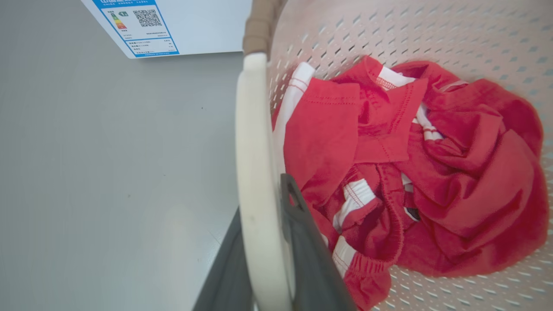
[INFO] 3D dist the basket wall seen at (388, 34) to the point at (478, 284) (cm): 20
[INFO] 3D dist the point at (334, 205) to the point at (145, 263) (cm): 17
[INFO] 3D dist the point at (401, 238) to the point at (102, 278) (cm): 25
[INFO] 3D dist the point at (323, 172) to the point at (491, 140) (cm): 14
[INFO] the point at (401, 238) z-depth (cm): 17
